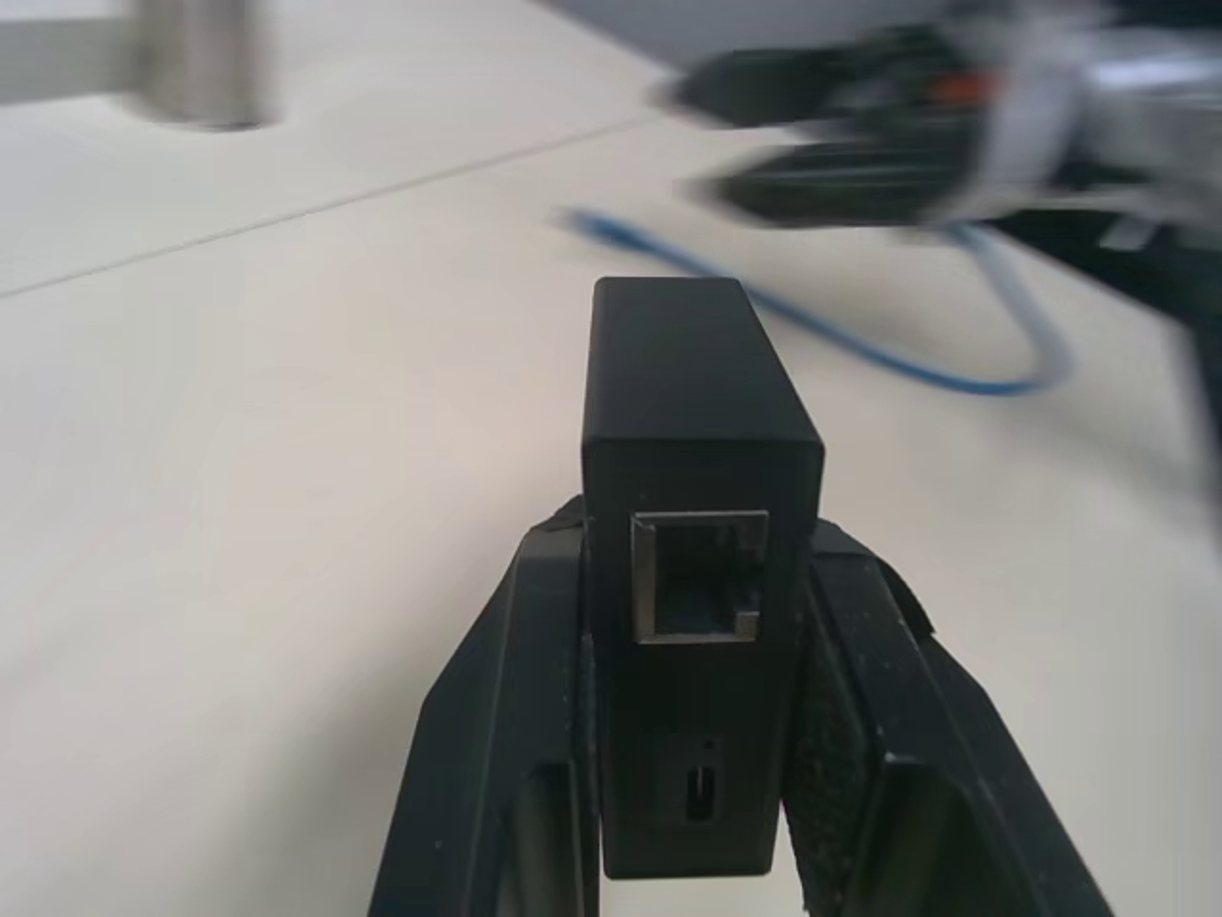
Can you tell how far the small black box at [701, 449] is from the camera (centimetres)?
6.5
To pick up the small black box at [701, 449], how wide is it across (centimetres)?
1.9
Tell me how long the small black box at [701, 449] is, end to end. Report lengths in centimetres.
7.3
